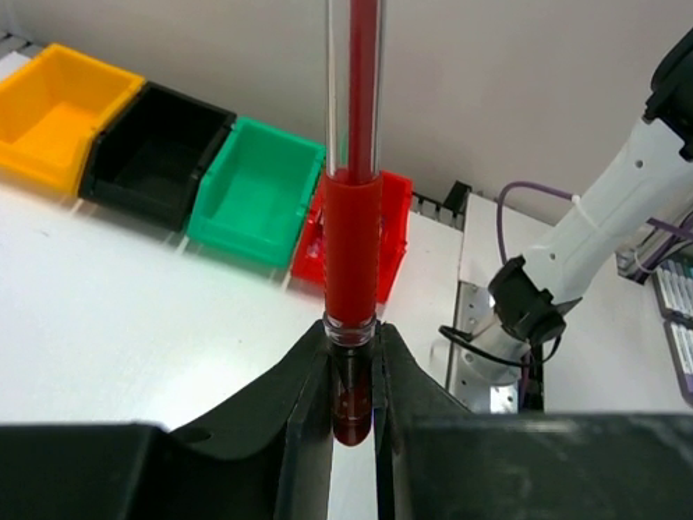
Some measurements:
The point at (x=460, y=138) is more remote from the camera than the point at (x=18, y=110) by 0.167 m.
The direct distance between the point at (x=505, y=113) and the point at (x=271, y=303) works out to 0.442 m.
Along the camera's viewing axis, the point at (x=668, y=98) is 0.402 m out.
